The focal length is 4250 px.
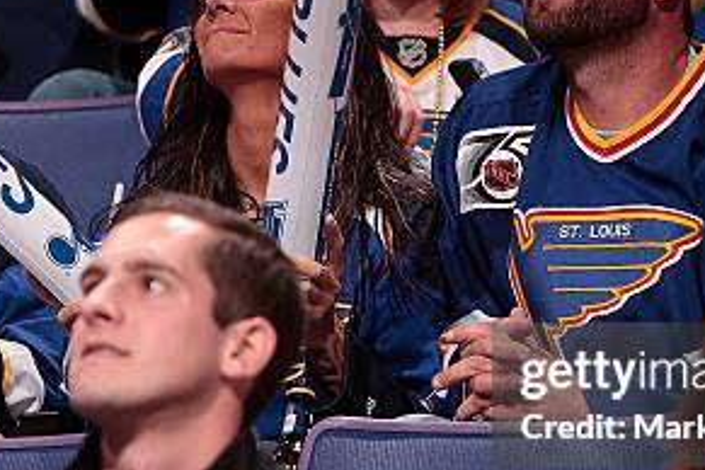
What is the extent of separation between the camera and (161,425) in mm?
4313

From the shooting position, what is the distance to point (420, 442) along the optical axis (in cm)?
485

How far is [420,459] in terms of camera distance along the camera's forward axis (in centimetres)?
483

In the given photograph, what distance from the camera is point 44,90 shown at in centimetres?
741

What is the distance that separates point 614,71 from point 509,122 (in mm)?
192

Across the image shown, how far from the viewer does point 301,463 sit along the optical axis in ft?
16.1

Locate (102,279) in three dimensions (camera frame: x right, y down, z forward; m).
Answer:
(-0.26, 0.05, 4.41)

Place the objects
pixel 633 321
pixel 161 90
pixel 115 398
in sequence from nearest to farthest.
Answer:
pixel 115 398
pixel 633 321
pixel 161 90

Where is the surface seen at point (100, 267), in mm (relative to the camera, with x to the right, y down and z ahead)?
(-262, 34, 4428)

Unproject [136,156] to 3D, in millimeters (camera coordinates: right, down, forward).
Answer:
(-351, -128, 6918)

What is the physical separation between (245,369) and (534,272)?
1.37m

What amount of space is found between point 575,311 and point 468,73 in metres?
1.20

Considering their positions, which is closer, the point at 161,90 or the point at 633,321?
the point at 633,321

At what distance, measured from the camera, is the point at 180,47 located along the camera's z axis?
21.6ft

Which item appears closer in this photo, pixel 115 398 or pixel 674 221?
pixel 115 398

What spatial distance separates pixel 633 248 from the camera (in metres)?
5.61

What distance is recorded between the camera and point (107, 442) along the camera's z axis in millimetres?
4369

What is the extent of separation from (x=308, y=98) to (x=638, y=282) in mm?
499

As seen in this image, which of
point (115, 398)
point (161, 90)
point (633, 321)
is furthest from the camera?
point (161, 90)

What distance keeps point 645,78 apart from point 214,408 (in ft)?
5.18

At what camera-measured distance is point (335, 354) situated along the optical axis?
5.60 meters

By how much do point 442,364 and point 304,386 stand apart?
285mm

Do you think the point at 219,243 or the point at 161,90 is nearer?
the point at 219,243
